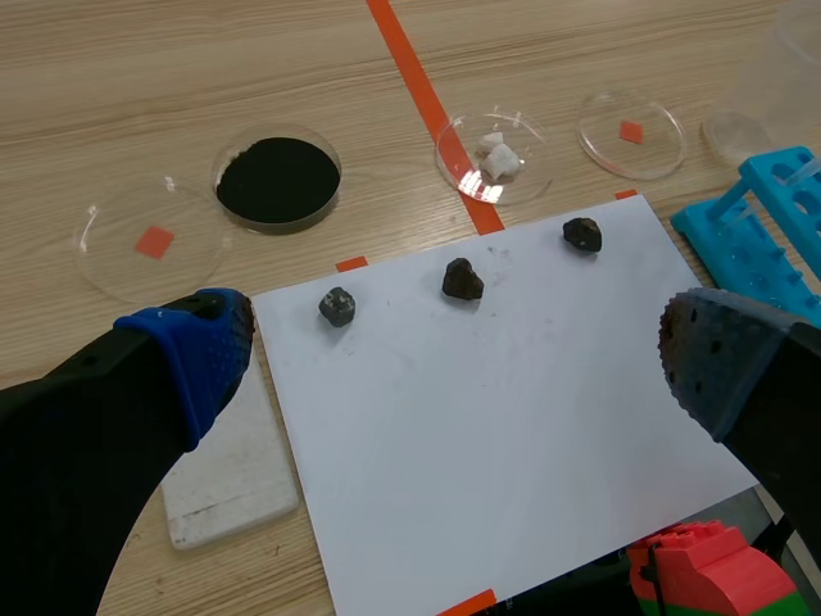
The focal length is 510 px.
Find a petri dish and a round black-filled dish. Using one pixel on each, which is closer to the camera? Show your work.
Petri dish: at (629, 134), depth ≈ 41.4 cm
Round black-filled dish: at (277, 179), depth ≈ 35.2 cm
Depths: 35.2 < 41.4
Answer: round black-filled dish
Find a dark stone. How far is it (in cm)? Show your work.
Pixel: (463, 285)
Edges: (463, 258), (463, 298)
Apparent span = 298 − 258 = 40 px
Real span ≈ 2.5 cm
Depth = focal length × real span / apparent span = 510 × 2.5 / 40 = 31.9 cm
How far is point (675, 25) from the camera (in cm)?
49.0
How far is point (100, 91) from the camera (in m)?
0.38
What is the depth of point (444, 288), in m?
0.32
